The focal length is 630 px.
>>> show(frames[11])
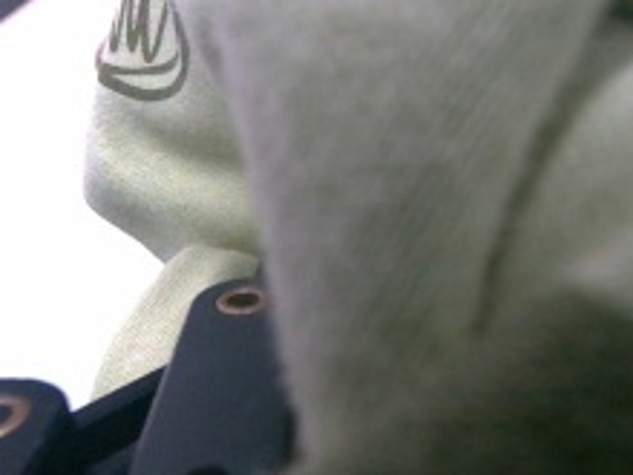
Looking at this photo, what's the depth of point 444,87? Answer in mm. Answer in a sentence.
I'd estimate 55 mm.
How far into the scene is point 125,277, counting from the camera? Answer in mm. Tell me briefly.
Close to 317 mm.
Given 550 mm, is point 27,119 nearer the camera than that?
Yes.
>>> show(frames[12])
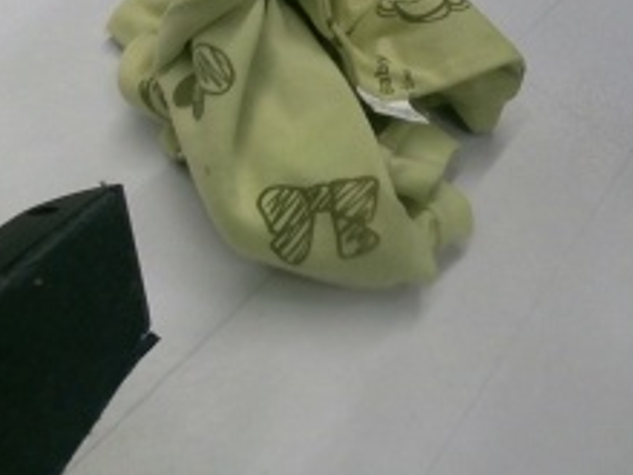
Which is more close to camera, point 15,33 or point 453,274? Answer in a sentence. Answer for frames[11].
Point 453,274 is nearer.
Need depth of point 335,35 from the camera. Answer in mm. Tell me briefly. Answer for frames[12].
243 mm from the camera.
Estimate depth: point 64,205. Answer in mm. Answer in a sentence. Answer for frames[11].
It's roughly 340 mm from the lens.
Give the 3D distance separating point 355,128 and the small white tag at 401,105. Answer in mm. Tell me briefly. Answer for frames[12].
roughly 41 mm
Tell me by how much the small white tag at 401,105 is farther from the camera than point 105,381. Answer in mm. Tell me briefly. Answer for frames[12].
Roughly 177 mm farther from the camera.
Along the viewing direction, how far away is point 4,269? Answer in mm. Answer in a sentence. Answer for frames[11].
Its depth is about 325 mm.
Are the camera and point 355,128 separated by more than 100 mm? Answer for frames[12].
Yes.
